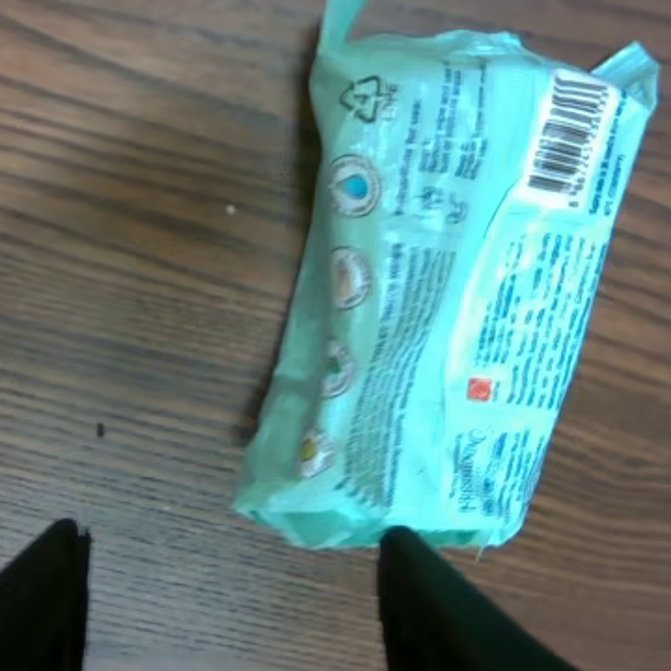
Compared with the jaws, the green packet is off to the right.
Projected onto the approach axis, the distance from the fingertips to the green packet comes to 2 in.
